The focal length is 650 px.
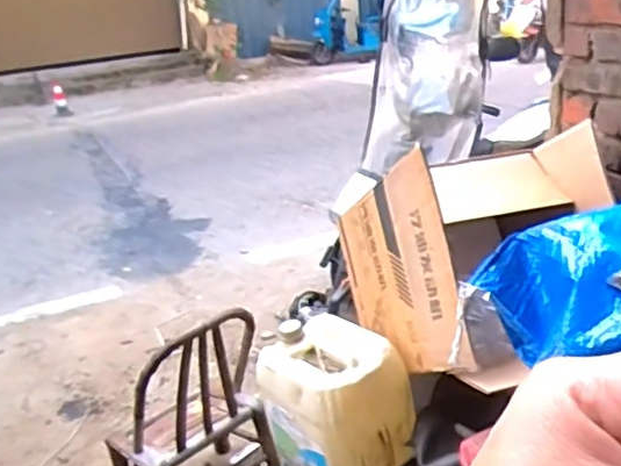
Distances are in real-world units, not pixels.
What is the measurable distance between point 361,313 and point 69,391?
148.0 centimetres

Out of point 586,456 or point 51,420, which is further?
point 51,420

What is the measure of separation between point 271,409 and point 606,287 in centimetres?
109.4

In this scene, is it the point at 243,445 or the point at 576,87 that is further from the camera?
the point at 243,445

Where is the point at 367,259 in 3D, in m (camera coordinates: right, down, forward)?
(0.125, 0.059, 1.432)

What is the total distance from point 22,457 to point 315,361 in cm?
139.8

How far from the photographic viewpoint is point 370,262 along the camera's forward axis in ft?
4.651

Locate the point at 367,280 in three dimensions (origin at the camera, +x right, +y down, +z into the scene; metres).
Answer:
(0.127, 0.106, 1.454)

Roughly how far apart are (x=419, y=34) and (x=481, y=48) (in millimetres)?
332

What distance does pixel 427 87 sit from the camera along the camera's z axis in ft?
9.258

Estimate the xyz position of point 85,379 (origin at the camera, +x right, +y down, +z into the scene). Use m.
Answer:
(-0.909, 0.590, 2.608)

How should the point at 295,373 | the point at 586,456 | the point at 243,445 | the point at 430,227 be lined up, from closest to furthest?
1. the point at 586,456
2. the point at 430,227
3. the point at 295,373
4. the point at 243,445

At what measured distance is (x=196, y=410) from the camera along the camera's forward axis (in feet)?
5.469

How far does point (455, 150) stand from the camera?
2.702 meters

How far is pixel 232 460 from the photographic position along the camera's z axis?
6.134 feet

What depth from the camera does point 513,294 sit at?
0.356m

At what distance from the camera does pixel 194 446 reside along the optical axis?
1613mm

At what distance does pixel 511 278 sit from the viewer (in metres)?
0.360

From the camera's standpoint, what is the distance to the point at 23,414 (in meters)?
2.350

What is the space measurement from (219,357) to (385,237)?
1.821 feet

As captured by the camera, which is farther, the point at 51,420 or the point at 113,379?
the point at 113,379

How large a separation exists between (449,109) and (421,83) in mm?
253

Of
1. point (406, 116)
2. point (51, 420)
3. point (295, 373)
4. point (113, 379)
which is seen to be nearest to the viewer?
point (295, 373)
